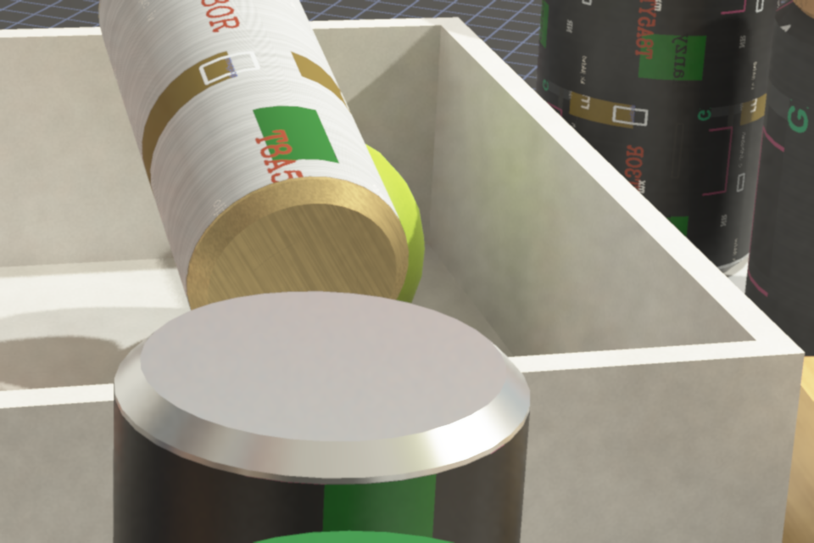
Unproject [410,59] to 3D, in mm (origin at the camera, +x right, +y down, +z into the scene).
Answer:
(1, -65, 736)

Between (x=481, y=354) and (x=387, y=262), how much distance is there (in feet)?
0.58

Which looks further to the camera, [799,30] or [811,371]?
[799,30]

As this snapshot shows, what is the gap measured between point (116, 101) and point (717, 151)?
18.3cm

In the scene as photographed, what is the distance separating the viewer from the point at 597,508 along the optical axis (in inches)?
20.19

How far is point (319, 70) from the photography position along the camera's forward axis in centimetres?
59.5

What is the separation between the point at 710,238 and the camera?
74.4 centimetres

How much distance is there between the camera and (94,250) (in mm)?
732

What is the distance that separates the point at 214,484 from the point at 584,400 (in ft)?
0.53

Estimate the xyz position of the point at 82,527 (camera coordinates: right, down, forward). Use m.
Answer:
(-0.065, 0.051, 0.482)

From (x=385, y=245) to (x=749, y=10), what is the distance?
209mm

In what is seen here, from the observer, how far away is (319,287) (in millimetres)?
558

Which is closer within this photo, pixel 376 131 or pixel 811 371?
pixel 811 371

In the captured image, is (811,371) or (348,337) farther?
(811,371)

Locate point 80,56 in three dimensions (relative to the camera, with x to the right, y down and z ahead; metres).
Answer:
(-0.096, -0.063, 0.708)

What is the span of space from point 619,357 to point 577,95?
9.42 inches

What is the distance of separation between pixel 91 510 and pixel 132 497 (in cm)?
11.4

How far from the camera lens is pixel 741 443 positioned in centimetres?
51.7

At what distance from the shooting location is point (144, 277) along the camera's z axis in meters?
0.72

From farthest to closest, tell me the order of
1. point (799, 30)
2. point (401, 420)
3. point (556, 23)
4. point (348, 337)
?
point (556, 23)
point (799, 30)
point (348, 337)
point (401, 420)

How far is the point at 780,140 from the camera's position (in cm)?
67.8

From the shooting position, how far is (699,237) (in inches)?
29.21

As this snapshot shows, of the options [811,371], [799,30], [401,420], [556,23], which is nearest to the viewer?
[401,420]
